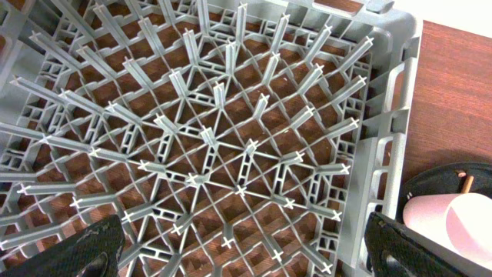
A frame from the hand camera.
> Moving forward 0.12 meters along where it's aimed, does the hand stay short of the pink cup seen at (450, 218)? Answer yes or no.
yes
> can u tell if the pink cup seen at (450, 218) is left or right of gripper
right
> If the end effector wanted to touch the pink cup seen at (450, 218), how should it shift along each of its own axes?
right by 0.245 meters, down by 0.144 meters, forward by 0.155 meters
